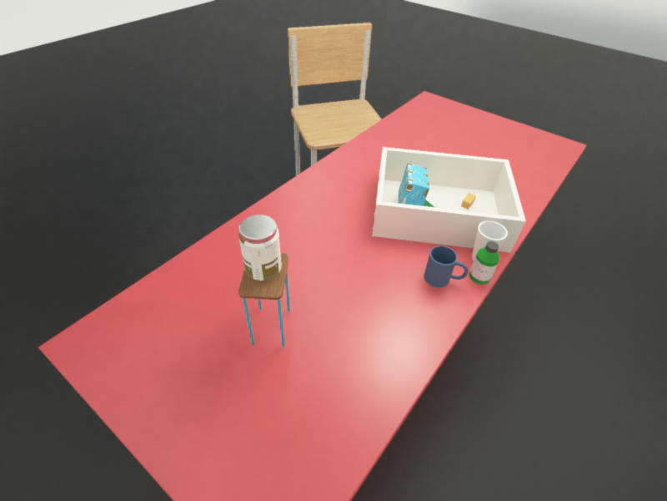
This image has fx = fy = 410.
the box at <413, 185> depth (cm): 114.9
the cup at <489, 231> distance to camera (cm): 113.5
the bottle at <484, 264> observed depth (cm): 104.9
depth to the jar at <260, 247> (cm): 76.4
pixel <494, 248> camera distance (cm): 102.8
